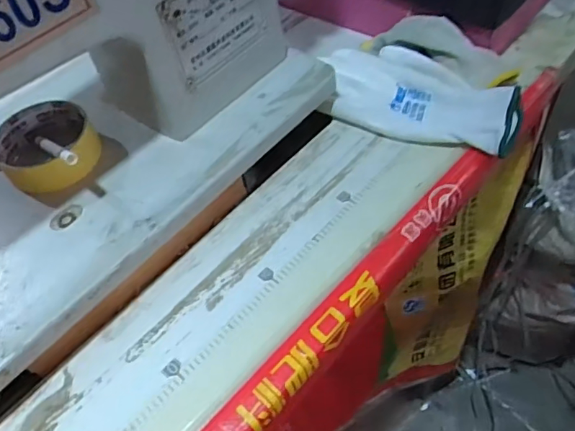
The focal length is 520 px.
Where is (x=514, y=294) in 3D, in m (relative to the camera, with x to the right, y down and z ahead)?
(0.356, 0.124, 0.818)

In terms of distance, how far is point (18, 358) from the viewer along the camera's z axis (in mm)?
343

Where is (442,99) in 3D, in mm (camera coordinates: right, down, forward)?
(147, -110, 496)

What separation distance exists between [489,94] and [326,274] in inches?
8.94

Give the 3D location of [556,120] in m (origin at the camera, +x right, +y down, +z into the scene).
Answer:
(0.369, -0.131, 0.713)

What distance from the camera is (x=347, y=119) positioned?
1.681 feet

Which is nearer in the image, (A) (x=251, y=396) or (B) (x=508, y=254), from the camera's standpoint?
(A) (x=251, y=396)

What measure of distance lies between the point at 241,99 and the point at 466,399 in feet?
2.832

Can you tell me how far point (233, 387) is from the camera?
1.196 ft

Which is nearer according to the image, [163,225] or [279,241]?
[163,225]

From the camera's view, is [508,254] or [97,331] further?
[508,254]

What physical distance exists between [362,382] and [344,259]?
0.364 metres

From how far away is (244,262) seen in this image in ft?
1.404

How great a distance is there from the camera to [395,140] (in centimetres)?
49.5

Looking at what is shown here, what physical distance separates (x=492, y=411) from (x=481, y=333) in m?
0.250

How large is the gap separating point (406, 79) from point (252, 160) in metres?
0.192

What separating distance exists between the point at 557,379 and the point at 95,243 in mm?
1034

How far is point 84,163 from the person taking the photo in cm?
43.5

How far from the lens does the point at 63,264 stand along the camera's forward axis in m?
0.380

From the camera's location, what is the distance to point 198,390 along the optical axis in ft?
1.203

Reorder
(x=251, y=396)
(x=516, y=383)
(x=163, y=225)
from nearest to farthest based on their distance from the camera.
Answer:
(x=251, y=396), (x=163, y=225), (x=516, y=383)

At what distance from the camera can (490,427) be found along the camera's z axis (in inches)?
40.43

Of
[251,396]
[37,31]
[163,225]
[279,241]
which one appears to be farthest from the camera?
[279,241]
